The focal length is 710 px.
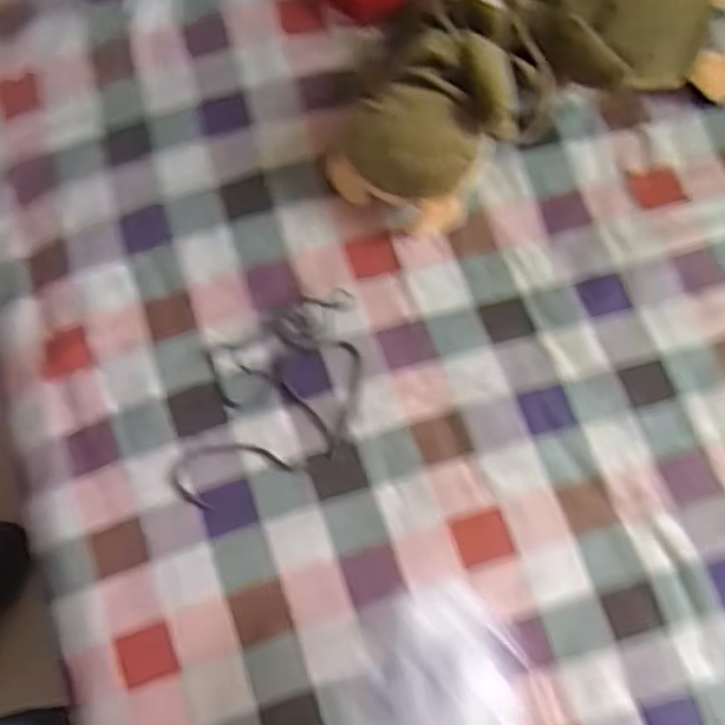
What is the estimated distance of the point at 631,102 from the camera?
730 mm

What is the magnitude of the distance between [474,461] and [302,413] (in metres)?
0.165

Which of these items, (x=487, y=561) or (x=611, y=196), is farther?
(x=611, y=196)

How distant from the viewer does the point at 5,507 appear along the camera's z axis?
1008mm

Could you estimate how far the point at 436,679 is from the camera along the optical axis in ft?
1.735

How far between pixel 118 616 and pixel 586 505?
428 millimetres

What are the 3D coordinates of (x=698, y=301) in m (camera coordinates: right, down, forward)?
(0.330, -0.059, 0.694)

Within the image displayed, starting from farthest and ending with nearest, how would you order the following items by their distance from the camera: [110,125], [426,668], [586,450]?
[110,125] > [586,450] > [426,668]

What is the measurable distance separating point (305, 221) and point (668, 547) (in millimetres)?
459

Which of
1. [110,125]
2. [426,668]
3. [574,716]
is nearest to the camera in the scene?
[426,668]

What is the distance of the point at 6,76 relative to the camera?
750 millimetres

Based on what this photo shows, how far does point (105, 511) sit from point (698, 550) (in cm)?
53.8

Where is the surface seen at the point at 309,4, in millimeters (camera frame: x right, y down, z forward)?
(-55, -382, 779)

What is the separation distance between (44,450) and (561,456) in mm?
477

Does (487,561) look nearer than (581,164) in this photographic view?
Yes

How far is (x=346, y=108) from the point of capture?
0.723 metres

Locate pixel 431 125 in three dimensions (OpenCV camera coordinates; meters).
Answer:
(0.061, -0.207, 0.632)

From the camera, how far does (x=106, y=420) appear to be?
0.664m

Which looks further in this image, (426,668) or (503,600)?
(503,600)

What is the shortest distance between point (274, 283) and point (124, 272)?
0.143 m

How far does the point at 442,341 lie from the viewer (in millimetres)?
683

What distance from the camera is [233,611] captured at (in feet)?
2.041

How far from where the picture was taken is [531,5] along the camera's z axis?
2.300ft
